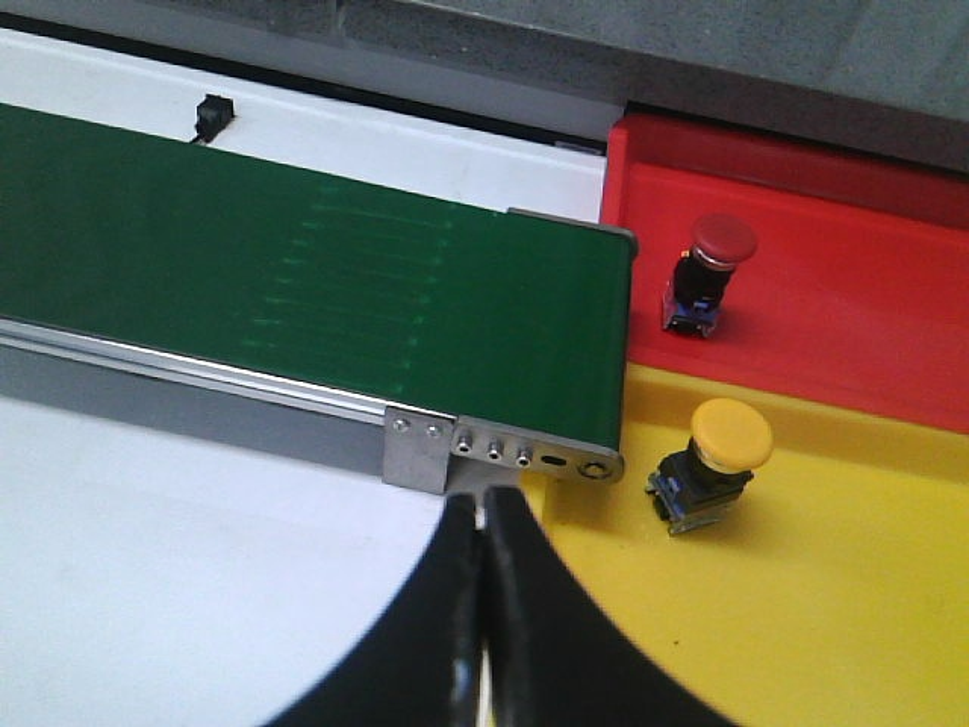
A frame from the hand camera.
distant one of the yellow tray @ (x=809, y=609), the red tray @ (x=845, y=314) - The red tray.
